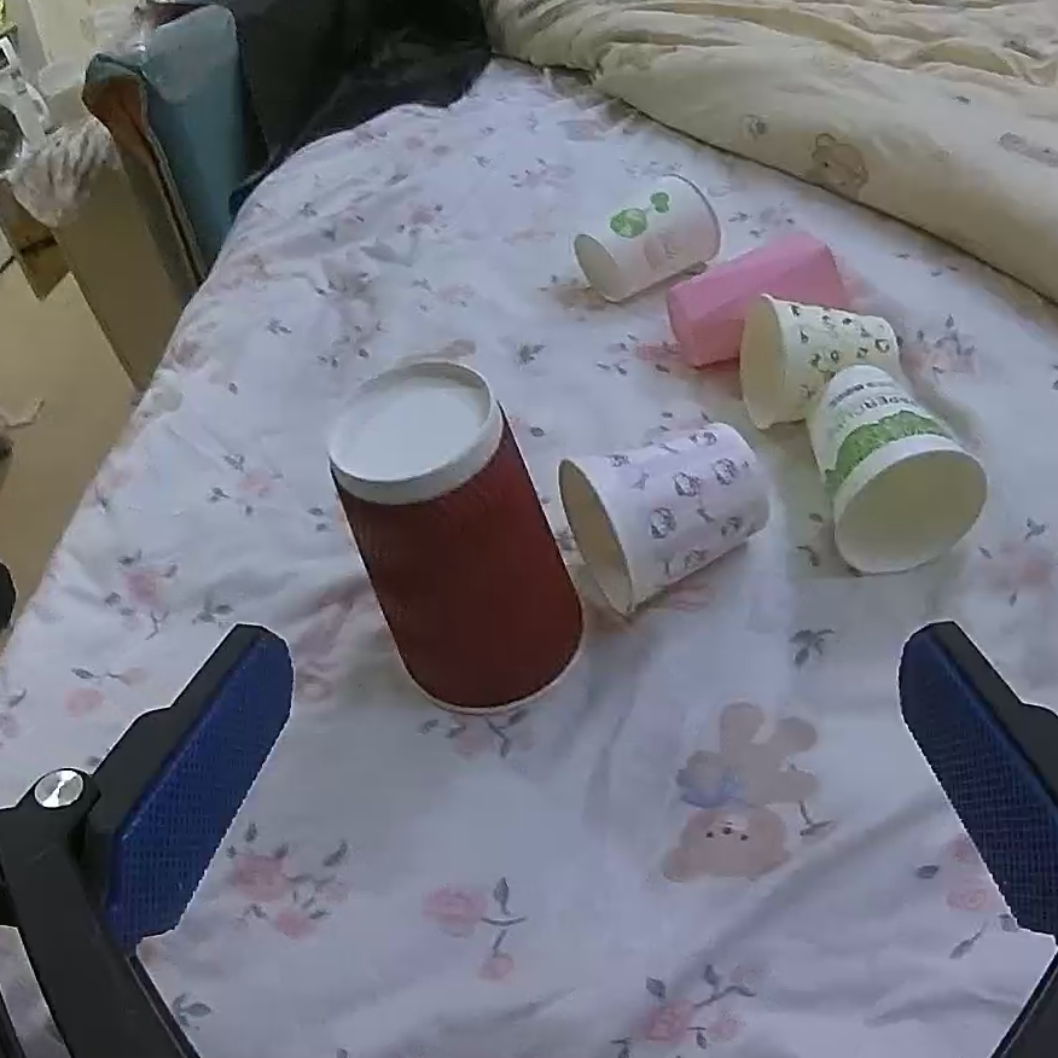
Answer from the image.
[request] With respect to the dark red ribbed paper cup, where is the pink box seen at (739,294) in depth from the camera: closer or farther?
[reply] Farther
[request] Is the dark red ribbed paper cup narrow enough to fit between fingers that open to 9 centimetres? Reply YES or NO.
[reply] YES
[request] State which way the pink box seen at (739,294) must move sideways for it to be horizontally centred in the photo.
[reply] Left
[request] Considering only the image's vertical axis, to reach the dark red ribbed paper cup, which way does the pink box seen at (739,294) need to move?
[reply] Down
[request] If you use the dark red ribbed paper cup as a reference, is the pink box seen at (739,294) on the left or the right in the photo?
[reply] Right
